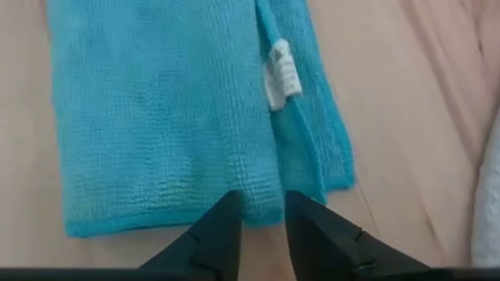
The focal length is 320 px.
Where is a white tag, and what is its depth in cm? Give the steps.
Position in the image: (280, 71)
Endpoints: (270, 46), (286, 100)
Apparent size = sqrt((286 - 270)^2 + (100 - 46)^2) = 56 px
Physical size: about 2.2 cm
Depth = focal length * physical size / apparent size = 320 * 2.2 / 56 = 12.6 cm
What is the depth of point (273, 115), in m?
0.124
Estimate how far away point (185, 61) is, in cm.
12.3
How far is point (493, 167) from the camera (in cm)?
12.2
